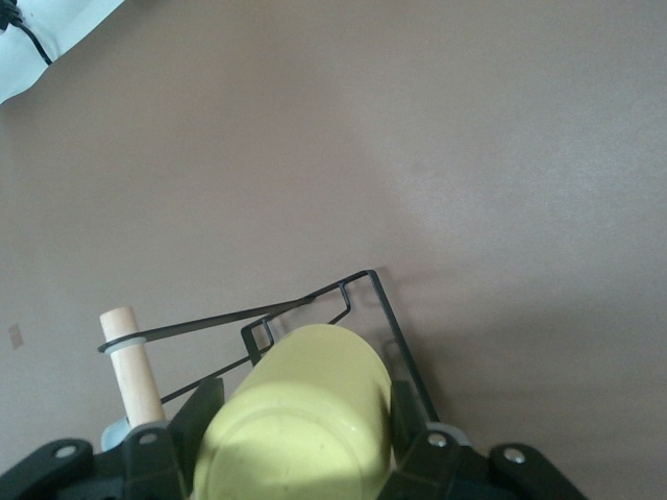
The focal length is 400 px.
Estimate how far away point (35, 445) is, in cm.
49.6
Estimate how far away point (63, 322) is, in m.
0.473
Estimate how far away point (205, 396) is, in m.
0.138
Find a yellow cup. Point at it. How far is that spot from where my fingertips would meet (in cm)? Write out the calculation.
Where the fingertips would meet: pixel (309, 398), depth ≈ 16.4 cm
Yellow cup: pixel (303, 417), depth ≈ 11.6 cm
Ahead = object depth - fingertip depth = 11.6 - 16.4 = -4.8 cm
Right of the fingertips ≈ 0.1 cm
Down from the fingertips ≈ -1.2 cm
Distance = sqrt(ahead^2 + right^2 + down^2) = sqrt((-4.8)^2 + 0.1^2 + (-1.2)^2) = 4.9 cm
